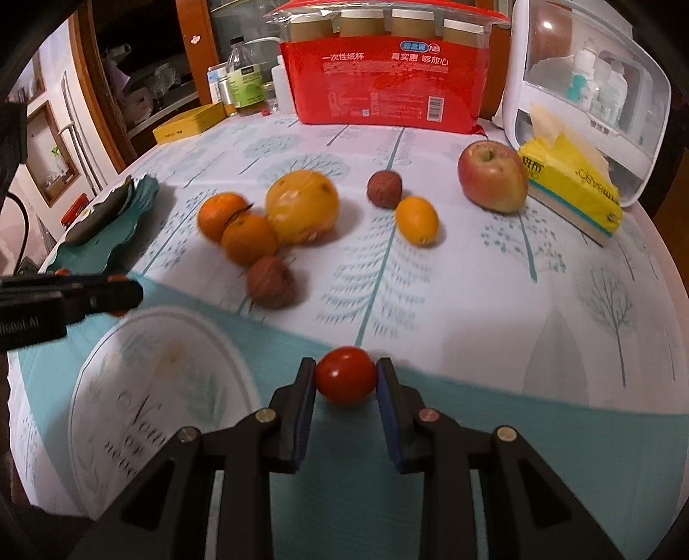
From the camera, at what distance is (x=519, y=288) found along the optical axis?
0.513 ft

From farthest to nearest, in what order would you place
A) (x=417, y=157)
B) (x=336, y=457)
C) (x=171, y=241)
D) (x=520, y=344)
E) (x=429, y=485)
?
(x=417, y=157)
(x=171, y=241)
(x=520, y=344)
(x=336, y=457)
(x=429, y=485)

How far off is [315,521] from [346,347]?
0.090 meters

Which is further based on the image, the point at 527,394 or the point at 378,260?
the point at 378,260

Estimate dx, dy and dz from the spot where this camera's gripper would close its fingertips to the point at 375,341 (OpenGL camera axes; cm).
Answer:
(1.5, 1.2, -1.6)

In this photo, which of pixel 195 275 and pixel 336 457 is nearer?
pixel 336 457

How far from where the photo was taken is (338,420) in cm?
12.2

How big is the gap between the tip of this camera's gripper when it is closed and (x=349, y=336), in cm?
2.3

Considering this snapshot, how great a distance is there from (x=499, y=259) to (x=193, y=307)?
22.7cm

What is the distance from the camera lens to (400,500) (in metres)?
0.096

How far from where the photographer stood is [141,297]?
12.7 cm

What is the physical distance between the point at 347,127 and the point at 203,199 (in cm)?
22.9

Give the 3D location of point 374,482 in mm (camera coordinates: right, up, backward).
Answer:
(14, -88, -103)

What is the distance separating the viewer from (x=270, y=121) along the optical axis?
391 mm

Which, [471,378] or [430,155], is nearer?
[471,378]

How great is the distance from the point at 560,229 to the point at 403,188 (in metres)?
0.166

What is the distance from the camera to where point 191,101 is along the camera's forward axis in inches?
41.34

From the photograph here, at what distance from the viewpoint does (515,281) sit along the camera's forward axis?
160 millimetres

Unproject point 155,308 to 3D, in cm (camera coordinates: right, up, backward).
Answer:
(-15.1, -0.9, -16.9)

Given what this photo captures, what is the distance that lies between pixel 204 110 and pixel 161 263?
1.483ft

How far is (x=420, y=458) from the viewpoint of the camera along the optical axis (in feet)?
0.200

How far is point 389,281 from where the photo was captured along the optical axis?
16.7cm

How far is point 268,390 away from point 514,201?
22.8cm

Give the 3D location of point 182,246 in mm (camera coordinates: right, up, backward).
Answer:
(-151, 46, -206)

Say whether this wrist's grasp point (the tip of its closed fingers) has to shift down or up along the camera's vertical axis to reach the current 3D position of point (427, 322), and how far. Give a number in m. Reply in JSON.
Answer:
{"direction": "up", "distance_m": 0.021}

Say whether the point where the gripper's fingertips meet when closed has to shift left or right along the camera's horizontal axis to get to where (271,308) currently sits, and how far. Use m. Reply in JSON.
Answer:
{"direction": "left", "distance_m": 0.046}

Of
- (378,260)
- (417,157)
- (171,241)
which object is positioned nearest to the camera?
(378,260)
